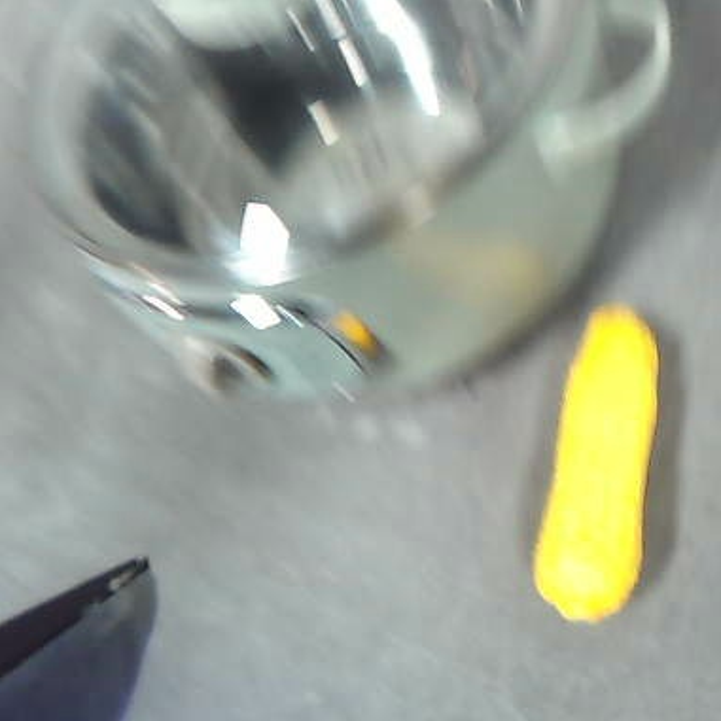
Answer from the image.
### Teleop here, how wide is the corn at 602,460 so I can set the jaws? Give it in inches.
1.6 inches

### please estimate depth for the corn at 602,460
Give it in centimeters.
35.5 centimeters

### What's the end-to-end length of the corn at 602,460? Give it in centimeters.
14.3 centimeters

